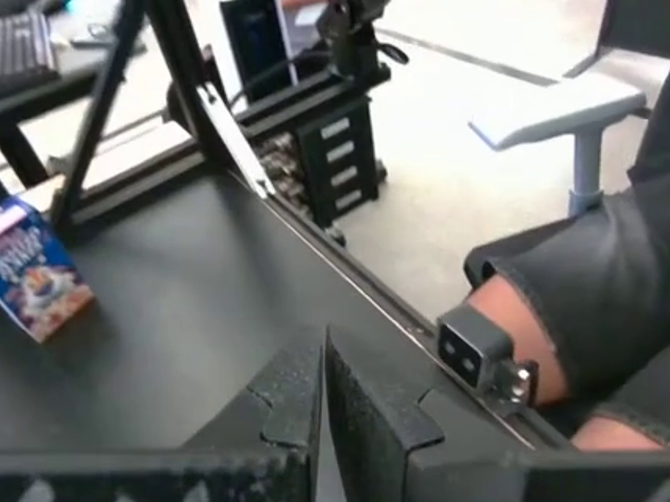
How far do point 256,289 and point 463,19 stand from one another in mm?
2822

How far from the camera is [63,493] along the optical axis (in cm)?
3.2

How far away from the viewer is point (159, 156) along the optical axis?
67.0 cm

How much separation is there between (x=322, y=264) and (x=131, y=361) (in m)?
0.198

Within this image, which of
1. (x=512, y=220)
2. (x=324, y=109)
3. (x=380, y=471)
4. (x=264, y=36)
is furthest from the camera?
(x=512, y=220)

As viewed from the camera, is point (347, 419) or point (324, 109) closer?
point (347, 419)

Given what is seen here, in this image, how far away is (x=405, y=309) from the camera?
0.432 metres

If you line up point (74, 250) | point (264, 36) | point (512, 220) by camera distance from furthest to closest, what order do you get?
1. point (512, 220)
2. point (264, 36)
3. point (74, 250)

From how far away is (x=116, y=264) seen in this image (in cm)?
53.7

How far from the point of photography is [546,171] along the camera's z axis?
1.818m

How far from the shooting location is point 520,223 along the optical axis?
1.652 metres

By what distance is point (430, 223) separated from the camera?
1.712 metres

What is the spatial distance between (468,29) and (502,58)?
423mm

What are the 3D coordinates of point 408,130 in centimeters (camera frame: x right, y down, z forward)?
(29.5, -49.3, 214.1)

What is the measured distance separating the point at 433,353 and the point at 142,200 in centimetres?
40.9

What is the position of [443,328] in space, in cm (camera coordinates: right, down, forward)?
(7.3, 5.4, 36.1)

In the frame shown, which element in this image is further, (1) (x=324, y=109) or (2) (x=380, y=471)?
(1) (x=324, y=109)

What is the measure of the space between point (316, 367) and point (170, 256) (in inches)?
19.09

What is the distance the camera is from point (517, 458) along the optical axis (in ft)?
0.130

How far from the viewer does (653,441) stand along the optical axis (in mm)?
372

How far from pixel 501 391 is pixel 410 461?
0.320m

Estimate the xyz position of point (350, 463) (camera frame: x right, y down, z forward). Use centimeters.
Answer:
(0.2, 3.4, 8.2)

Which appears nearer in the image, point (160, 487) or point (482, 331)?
point (160, 487)
